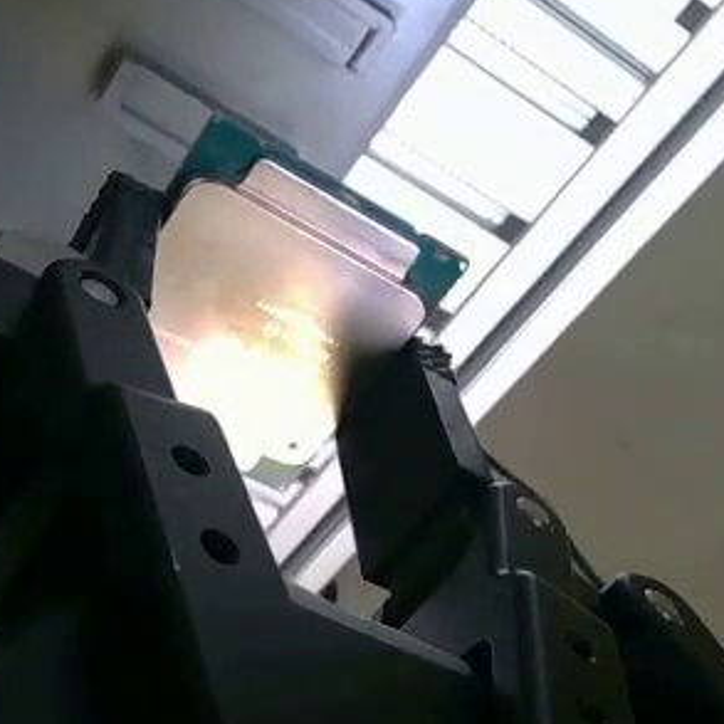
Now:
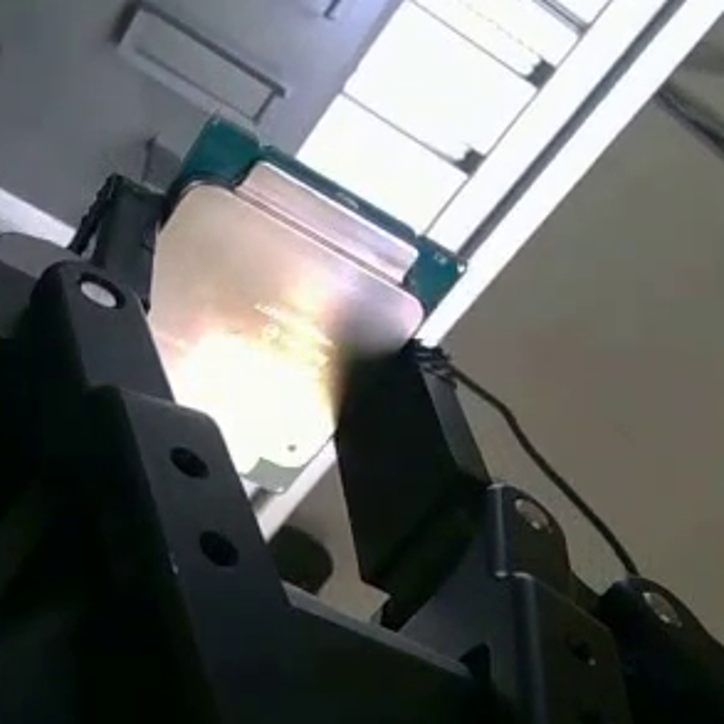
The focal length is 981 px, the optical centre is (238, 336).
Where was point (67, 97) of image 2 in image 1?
[41, 159]
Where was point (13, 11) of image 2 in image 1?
out of view
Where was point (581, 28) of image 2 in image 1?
[649, 78]
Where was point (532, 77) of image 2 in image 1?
[588, 134]
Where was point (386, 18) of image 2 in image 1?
[420, 68]
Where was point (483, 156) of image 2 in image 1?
[527, 224]
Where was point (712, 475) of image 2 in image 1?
out of view
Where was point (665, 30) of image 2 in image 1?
out of view
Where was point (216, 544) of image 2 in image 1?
on the gripper
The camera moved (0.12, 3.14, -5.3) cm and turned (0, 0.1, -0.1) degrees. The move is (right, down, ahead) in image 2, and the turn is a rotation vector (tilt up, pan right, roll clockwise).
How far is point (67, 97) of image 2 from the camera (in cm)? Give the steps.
Match in image 1: (41, 159)
Lens distortion: small
Without the rotation = (41, 159) rotated by (0, -0.1, 0.1) degrees = (40, 159)
Shift in y = 159 - 97 = 62 px
Pixels from centre = 159 - 336 = -177 px
Depth = (focal length * move down - pixels from centre * move ahead) / shift = (981 * 3.14 - (-177) * (-5.3)) / 62 = (3080.34 - 938.1) / 62 = 2142.24 / 62 = 34.6 cm
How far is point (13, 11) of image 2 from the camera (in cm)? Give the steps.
Match in image 1: out of view, so can't triangulate
Depth: about 32.9 cm
